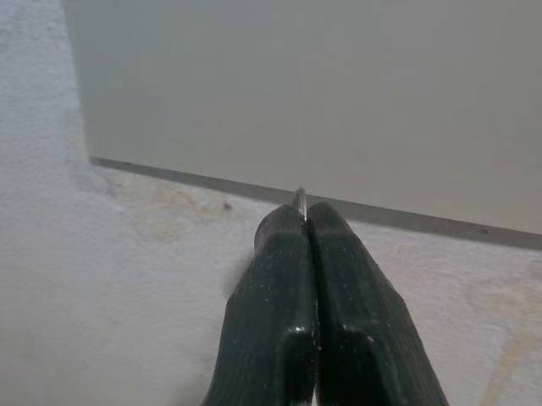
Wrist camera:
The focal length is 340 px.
Camera-to-spot at pixel x=137, y=375 range? Measure in mm. Answer in JSON.
Answer:
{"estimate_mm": 285}
Range to the spot at pixel x=140, y=271? Measure in mm. Answer in JSON.
Answer:
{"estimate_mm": 229}
Which is nearest the camera out of the spot at pixel x=229, y=312 and the spot at pixel x=50, y=151? Answer in JSON.
Answer:
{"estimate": "spot at pixel x=229, y=312"}
Please report the distance between the lens and the spot at pixel x=118, y=176. Measure in mm. Answer in JSON.
Answer:
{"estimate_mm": 200}
Given the spot at pixel x=91, y=238 and the spot at pixel x=74, y=35, return the one farther from the camera. Answer in JSON.
Answer:
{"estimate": "spot at pixel x=91, y=238"}
